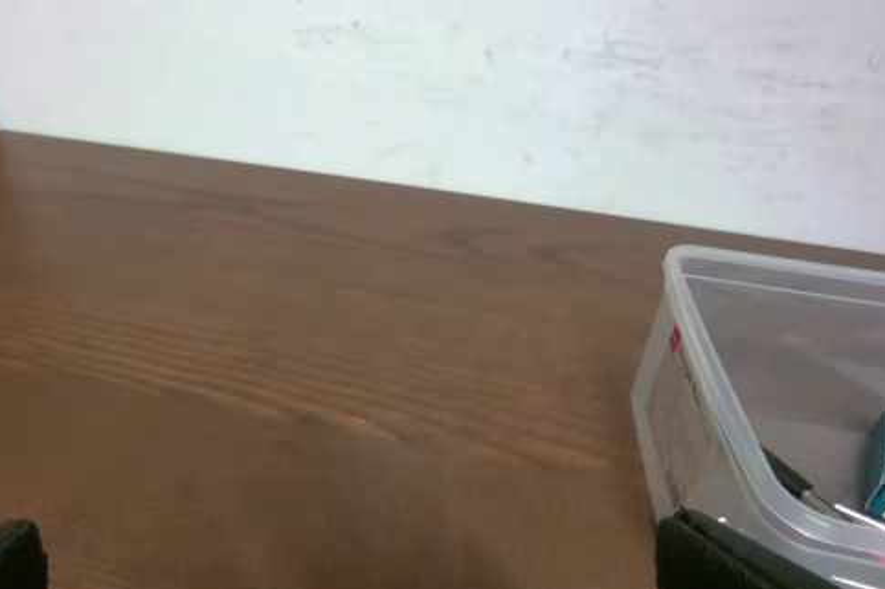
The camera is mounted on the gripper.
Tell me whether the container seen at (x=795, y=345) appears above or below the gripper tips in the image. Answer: Above
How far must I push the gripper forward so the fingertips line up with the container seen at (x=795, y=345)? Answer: 23.4 centimetres
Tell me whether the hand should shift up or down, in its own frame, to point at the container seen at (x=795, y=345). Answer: Down
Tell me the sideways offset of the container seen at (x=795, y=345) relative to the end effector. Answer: Right by 24.7 centimetres
